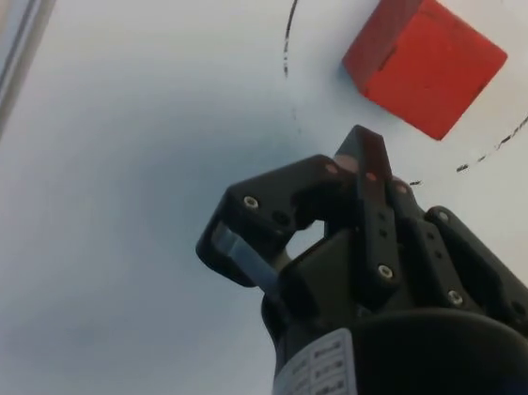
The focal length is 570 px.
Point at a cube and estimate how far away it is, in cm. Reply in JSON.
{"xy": [426, 64], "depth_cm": 25.9}
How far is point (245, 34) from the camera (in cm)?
29.2
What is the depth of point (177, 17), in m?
0.284
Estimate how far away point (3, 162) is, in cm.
32.0
